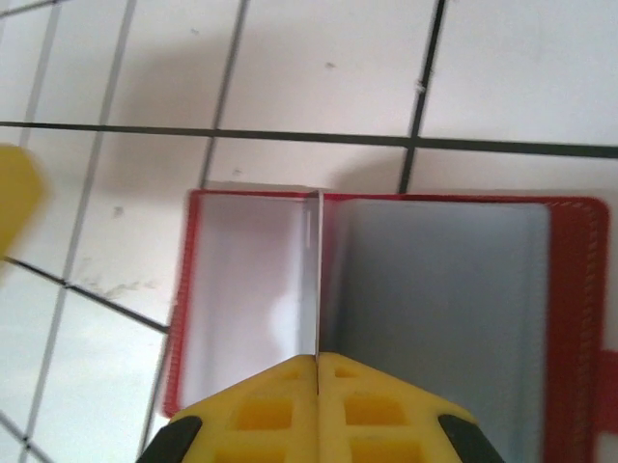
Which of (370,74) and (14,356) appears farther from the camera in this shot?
(14,356)

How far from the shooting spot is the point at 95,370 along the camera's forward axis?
210mm

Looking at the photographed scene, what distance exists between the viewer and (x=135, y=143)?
0.219 meters

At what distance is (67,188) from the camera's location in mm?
250

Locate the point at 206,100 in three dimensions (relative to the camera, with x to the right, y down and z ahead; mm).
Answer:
(-52, -69, 194)

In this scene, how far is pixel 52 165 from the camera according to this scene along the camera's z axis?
26.3 cm

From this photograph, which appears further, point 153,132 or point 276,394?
point 153,132

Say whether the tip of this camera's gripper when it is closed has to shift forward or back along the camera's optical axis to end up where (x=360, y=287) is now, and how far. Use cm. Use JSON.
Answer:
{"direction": "forward", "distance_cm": 4.4}

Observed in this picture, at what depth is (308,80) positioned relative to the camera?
16.4 centimetres

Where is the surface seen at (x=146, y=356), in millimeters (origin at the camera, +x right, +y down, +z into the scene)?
(-82, 61, 191)

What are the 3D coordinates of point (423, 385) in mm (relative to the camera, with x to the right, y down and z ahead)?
(37, 48, 121)

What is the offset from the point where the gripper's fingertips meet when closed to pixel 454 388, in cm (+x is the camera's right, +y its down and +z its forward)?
(4.3, 1.3, 2.4)

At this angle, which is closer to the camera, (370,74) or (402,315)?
(402,315)

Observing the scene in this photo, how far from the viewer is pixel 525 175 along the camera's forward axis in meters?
0.118

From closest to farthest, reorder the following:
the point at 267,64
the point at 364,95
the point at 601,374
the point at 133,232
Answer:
the point at 601,374 → the point at 364,95 → the point at 267,64 → the point at 133,232

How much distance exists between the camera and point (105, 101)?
9.47 inches

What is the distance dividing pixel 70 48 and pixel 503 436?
34.1cm

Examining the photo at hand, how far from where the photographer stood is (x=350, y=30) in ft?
0.514

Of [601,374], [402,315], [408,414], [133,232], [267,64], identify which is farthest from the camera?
[133,232]

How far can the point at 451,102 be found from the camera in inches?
5.20

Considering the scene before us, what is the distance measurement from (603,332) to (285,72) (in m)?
0.151

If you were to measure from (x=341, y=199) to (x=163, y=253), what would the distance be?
10.2 cm

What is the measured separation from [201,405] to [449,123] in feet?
0.381

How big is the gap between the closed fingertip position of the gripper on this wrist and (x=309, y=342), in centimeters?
5.2

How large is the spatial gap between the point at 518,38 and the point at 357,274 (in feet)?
0.312

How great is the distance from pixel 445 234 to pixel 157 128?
165 millimetres

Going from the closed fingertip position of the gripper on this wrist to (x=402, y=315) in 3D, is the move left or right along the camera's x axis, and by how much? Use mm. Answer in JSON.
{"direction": "right", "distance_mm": 29}
